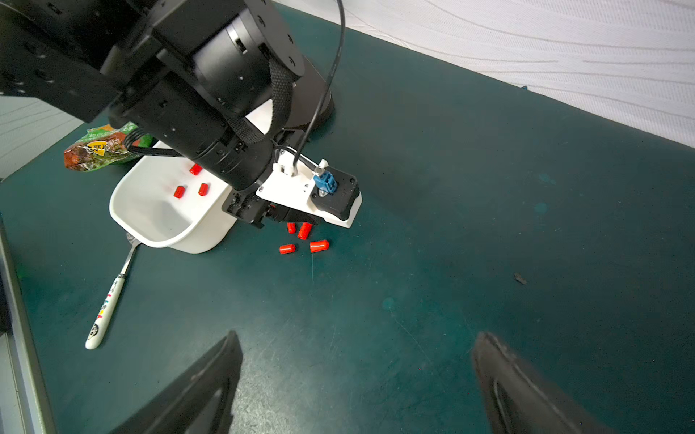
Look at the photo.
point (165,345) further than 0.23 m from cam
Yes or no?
yes
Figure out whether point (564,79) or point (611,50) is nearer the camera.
point (611,50)
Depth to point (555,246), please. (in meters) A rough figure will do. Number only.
0.29
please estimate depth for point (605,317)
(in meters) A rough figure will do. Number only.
0.25
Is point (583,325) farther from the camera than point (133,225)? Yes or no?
no
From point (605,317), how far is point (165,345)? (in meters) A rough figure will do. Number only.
0.50
